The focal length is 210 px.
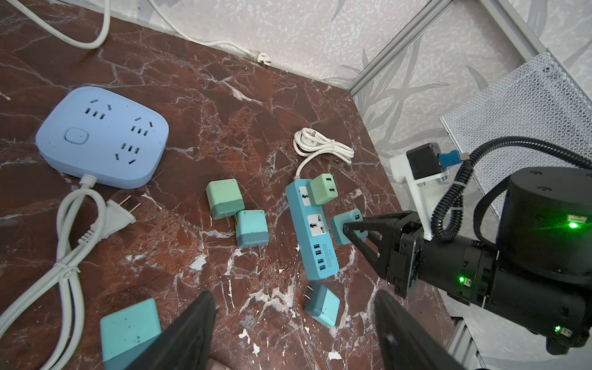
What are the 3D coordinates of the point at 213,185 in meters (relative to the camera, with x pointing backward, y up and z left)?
(-0.283, -0.002, 0.111)

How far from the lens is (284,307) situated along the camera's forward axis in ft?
0.989

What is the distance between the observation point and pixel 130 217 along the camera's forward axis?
0.223 metres

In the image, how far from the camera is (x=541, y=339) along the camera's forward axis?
0.468 m

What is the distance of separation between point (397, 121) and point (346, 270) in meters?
0.485

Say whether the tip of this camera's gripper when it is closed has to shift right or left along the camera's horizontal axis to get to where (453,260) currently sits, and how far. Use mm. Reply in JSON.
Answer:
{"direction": "right", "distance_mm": 155}

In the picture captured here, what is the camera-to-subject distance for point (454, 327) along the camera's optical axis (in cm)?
54.8

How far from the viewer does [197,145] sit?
0.318 m

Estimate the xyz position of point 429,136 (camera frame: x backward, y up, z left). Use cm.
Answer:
(-59.8, 12.9, -38.6)

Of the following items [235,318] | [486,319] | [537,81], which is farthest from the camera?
[486,319]

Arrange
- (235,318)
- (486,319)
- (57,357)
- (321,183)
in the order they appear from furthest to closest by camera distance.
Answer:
(486,319)
(321,183)
(235,318)
(57,357)

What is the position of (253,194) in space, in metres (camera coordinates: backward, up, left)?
(-0.344, -0.015, 0.068)

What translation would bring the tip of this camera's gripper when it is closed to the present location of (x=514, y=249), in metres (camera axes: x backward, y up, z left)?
(-0.067, 0.003, -0.171)

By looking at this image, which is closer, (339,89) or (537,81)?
(537,81)

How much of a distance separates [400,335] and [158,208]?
0.278 meters

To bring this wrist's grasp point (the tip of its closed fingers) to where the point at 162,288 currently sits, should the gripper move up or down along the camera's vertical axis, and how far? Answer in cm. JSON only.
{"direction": "down", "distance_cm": 5.8}

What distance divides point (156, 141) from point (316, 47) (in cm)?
47.6

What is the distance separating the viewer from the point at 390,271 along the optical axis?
0.728ft

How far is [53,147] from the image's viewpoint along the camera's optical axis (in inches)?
7.88

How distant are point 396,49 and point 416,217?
57.4cm

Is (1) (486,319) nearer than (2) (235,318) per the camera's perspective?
No

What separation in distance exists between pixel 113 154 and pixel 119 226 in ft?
0.240

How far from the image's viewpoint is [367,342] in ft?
1.184

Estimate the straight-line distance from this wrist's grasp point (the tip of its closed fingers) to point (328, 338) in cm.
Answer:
29.1

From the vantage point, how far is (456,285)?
0.199 metres

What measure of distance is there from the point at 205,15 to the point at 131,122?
27.7cm

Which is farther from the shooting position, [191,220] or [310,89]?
[310,89]
